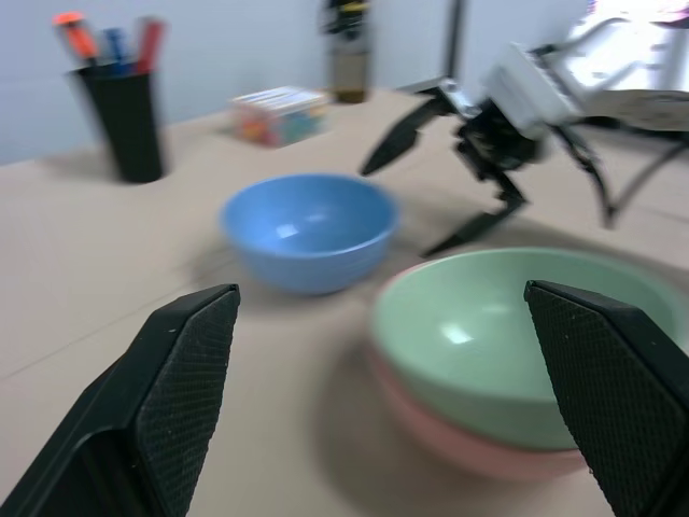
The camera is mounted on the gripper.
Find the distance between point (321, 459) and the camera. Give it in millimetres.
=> 226 mm.
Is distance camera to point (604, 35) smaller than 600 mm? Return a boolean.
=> true
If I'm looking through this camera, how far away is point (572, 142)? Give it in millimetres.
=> I'd say 287 mm.
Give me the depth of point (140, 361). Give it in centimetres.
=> Point (140, 361) sits about 6.5 cm away.
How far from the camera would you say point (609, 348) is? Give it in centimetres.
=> 7.1 cm from the camera.
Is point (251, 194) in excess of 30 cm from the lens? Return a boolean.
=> true
